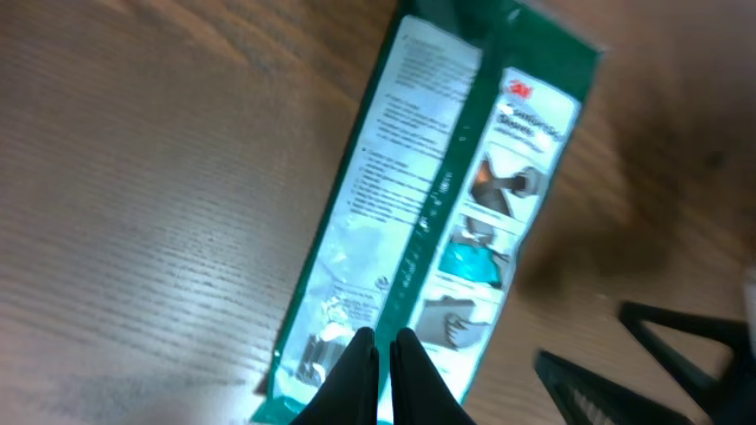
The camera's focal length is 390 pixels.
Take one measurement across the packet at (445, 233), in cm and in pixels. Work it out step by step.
Actual size ≈ 12.9 cm
Edges: (332, 192), (517, 259)
Size in pixels = √((517 − 332)² + (259 − 192)²) = 197 px
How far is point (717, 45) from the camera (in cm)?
27.7
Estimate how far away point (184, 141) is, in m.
0.211
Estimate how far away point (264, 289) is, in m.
0.233
